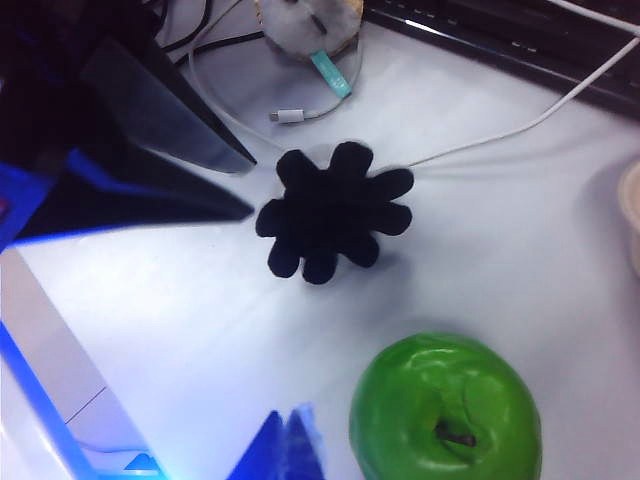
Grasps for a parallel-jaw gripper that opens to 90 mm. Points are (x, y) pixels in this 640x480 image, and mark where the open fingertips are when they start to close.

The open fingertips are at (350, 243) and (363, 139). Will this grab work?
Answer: Yes

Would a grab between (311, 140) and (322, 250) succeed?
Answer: Yes

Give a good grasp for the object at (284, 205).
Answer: [[263, 191], [426, 199]]

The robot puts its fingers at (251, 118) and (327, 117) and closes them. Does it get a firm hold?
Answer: Yes

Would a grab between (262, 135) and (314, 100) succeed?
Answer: No

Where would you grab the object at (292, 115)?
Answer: [[242, 121], [336, 116]]

